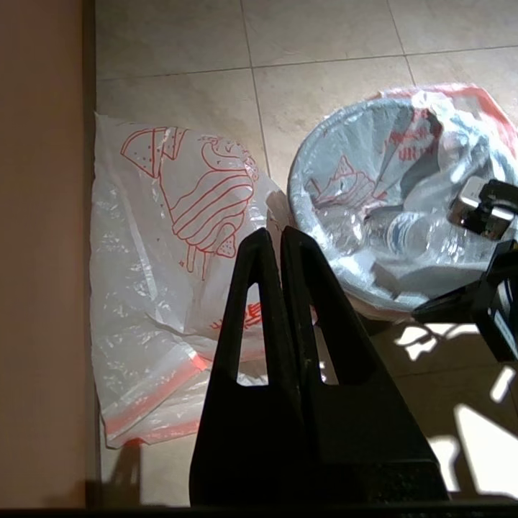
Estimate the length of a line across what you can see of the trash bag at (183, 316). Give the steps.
Actual size ≈ 41.7 cm
Edges: (176, 436), (195, 131)
Size in pixels = √((195 − 176)² + (436 − 131)²) = 306 px
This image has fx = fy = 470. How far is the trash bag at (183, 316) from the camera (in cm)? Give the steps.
Distance = focal length × actual size ÷ size in pixels = 470 × 41.7 ÷ 306 = 64.0 cm
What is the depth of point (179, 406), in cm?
63.0
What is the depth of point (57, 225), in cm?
52.8
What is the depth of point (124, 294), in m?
0.627
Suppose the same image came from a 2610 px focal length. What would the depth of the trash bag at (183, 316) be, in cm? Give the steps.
Distance = focal length × actual size ÷ size in pixels = 2610 × 41.7 ÷ 306 = 355.7 cm
